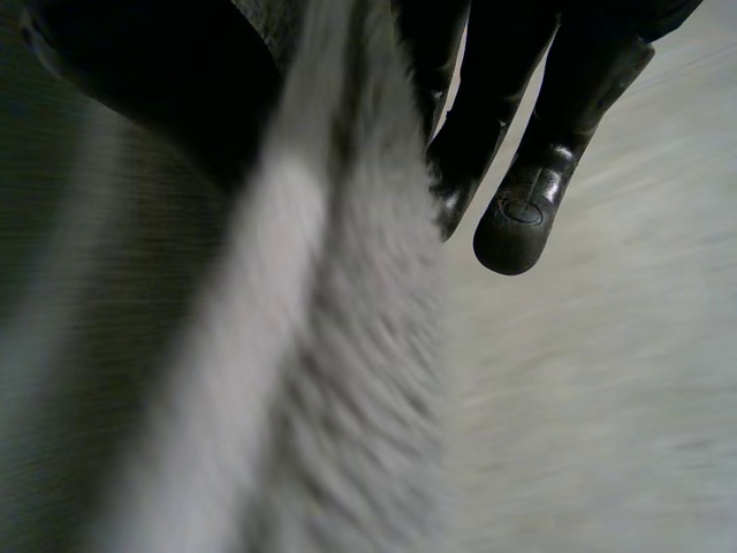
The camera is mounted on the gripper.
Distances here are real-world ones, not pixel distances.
1. The spot at pixel x=445, y=492 to the spot at pixel x=637, y=296, how far? Tell me briefly.
33.5 cm or so.
2. Distance between the spot at pixel x=712, y=471 and the spot at pixel x=503, y=525 please
Tell me briefly.
Just about 23.5 cm.
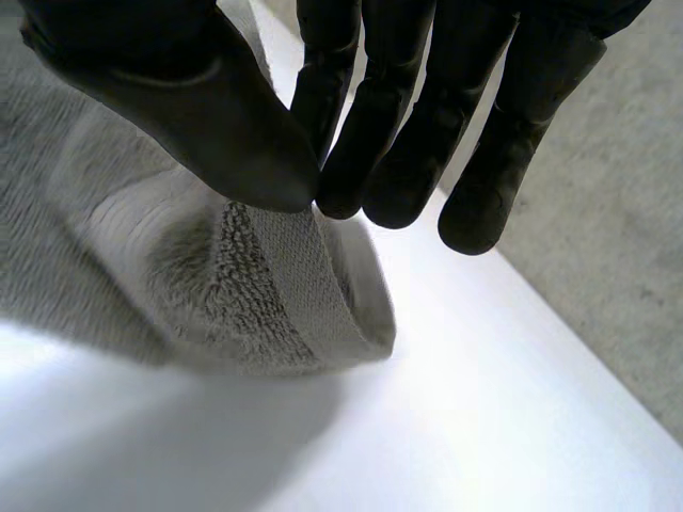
3. The spot at pixel x=497, y=264 to the spot at pixel x=105, y=490, how far? Tell me briefly.
56.7 cm or so.
4. Distance between the spot at pixel x=362, y=428 and the spot at pixel x=597, y=90 please
Tell me briefly.
Just about 56.4 cm.
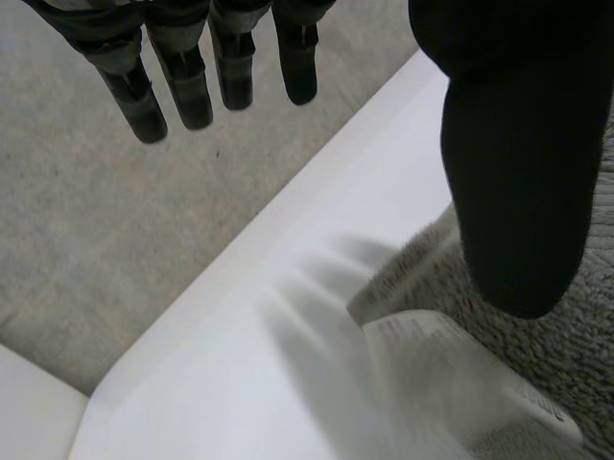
5. The spot at pixel x=33, y=166 to the spot at pixel x=63, y=94, how far? Tell me briefly.
9.4 cm or so.
6. Distance between the spot at pixel x=86, y=177 and the spot at pixel x=326, y=106 please
Tell me briefly.
Just about 34.3 cm.
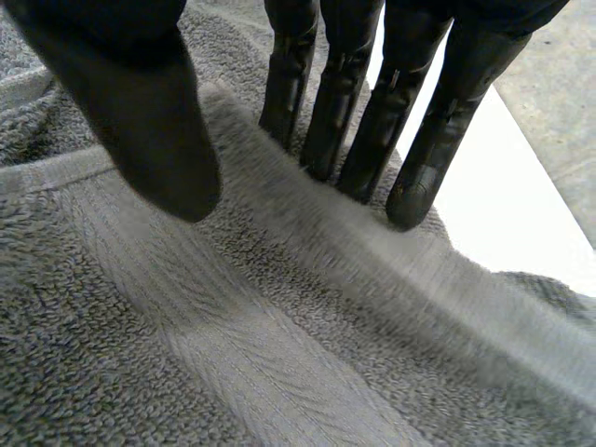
7. The spot at pixel x=522, y=55 to the spot at pixel x=554, y=23, how far? Tell me briefly.
5.9 cm or so.
8. Distance between the spot at pixel x=536, y=45 and the spot at pixel x=493, y=156 please
Tell me briefly.
Just about 27.3 cm.
